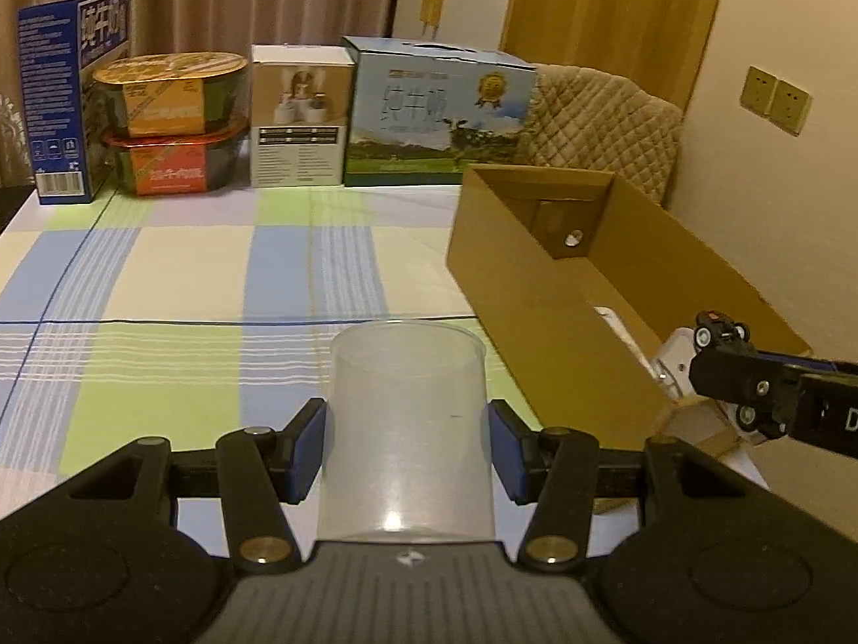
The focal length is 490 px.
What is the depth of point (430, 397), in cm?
13.6
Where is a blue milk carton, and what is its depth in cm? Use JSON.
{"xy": [65, 39], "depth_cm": 42.1}
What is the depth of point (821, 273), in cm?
66.4
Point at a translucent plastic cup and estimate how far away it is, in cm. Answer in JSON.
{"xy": [408, 438], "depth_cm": 12.7}
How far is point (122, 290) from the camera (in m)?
0.450
